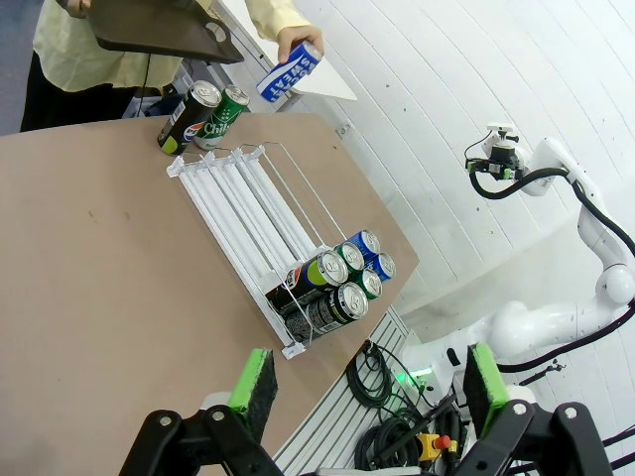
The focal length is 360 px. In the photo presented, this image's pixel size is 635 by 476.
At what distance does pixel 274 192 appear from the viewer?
734 millimetres

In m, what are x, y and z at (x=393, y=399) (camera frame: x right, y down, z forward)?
(0.213, 0.435, 0.924)

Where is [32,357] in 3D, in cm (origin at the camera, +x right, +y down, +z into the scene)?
(-31.1, 12.5, 29.1)

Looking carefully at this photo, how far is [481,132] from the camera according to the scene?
5.844 ft

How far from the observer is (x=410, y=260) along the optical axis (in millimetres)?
1080

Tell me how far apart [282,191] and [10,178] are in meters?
0.542

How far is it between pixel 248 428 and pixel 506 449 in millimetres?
77

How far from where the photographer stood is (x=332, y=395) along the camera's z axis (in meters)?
0.782

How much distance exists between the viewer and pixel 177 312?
462 millimetres

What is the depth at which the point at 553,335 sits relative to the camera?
29.12 inches

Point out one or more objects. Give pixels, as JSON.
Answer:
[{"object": "blue can", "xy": [290, 72]}]

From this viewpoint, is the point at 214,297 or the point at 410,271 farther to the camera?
the point at 410,271

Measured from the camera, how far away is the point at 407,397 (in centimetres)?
96.3

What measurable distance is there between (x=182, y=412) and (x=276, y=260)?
32.1cm

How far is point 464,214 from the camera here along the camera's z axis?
1928 mm

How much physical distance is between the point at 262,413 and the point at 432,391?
1.009 m

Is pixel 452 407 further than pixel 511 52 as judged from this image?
No

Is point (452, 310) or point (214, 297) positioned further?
point (452, 310)
